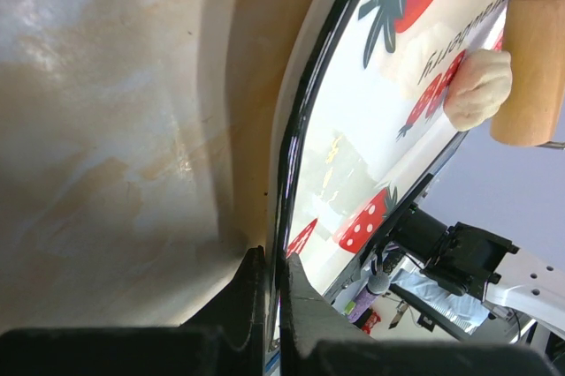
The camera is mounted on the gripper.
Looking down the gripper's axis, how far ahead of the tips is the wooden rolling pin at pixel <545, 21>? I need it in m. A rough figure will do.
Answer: Approximately 0.14 m
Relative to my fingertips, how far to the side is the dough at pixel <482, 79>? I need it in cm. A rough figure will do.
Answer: 13 cm to the right
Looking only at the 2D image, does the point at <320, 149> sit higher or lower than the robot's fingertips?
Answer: Higher
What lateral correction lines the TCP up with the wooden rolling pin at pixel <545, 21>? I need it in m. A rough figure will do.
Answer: 0.16 m to the right
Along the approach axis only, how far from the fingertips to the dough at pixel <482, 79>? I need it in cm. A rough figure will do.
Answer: Approximately 13 cm
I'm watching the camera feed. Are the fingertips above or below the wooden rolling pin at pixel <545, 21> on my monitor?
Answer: Below
